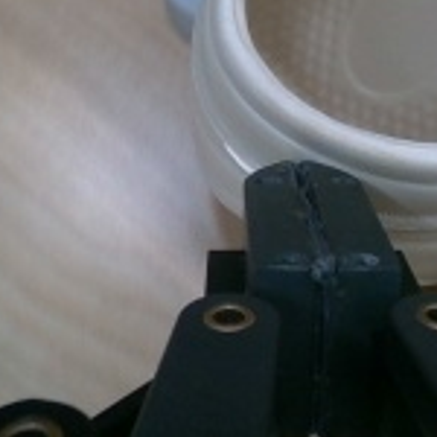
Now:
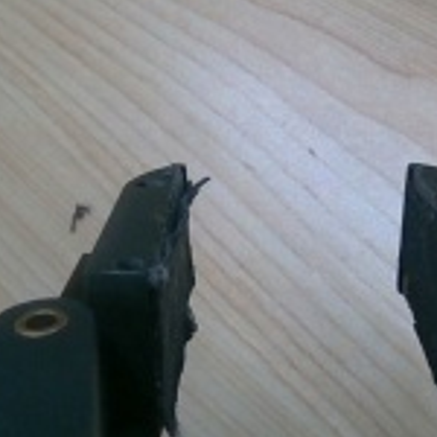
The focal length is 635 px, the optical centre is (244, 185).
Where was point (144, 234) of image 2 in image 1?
on the gripper
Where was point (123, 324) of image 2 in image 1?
on the gripper
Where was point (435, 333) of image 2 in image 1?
on the gripper
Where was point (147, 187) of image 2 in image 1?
on the gripper
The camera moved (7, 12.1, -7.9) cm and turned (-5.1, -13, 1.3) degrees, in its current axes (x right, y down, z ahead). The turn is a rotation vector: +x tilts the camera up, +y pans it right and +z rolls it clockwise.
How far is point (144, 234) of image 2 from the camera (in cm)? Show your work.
Match in image 1: it moves with the camera, so can't triangulate
Estimated depth ≈ 8.3 cm
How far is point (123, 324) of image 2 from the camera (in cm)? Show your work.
Match in image 1: it moves with the camera, so can't triangulate
Estimated depth ≈ 7.5 cm
